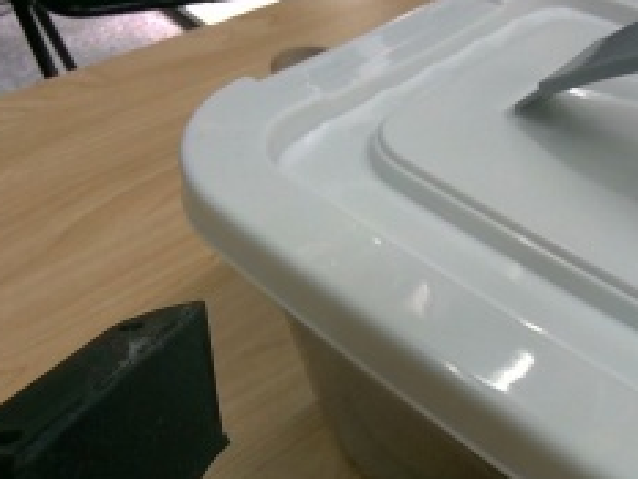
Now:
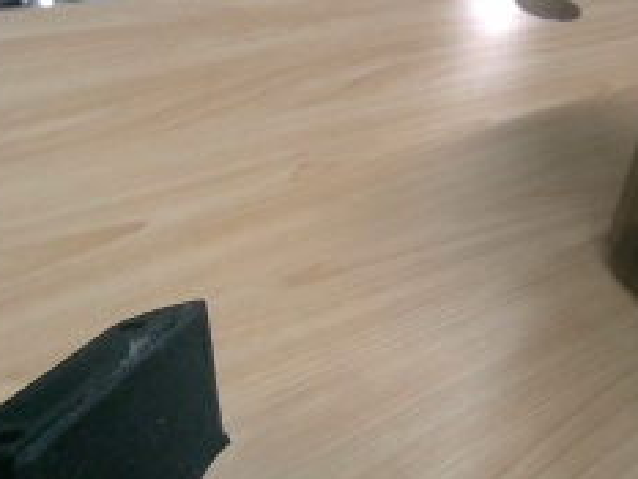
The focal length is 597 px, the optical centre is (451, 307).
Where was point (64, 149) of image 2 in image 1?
out of view
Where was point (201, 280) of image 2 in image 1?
out of view
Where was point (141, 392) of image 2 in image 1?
on the gripper
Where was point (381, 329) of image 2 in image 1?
out of view
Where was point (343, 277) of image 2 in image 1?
out of view
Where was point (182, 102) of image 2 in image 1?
out of view
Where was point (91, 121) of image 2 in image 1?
out of view
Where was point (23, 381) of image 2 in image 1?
out of view
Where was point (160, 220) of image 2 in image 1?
out of view
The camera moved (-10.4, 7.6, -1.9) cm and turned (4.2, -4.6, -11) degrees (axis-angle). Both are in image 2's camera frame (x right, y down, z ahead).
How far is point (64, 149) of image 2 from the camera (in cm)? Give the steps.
In image 1: out of view, so can't triangulate
Depth: about 25.4 cm
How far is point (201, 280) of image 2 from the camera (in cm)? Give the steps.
In image 1: out of view, so can't triangulate
Depth: about 21.7 cm
